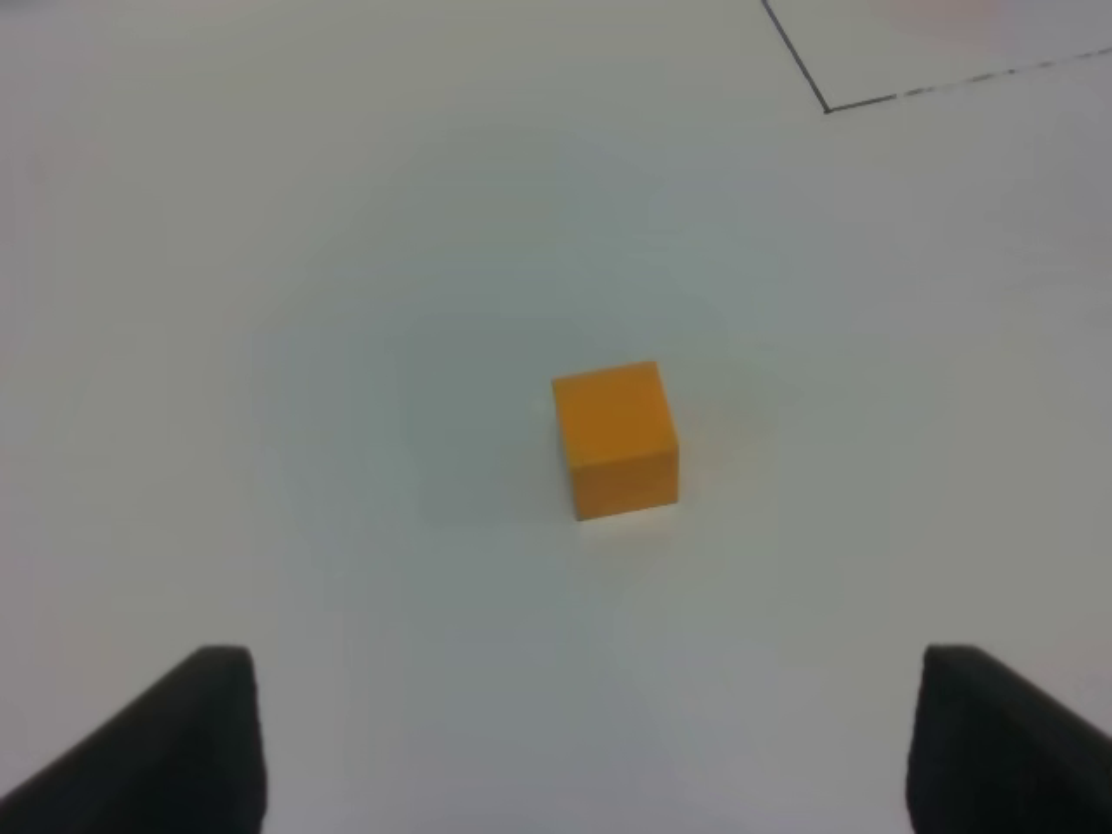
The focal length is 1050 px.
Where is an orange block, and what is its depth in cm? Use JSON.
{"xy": [615, 417], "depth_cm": 35.9}
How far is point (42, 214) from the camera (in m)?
0.485
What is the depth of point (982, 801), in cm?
10.6
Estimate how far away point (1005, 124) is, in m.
0.492
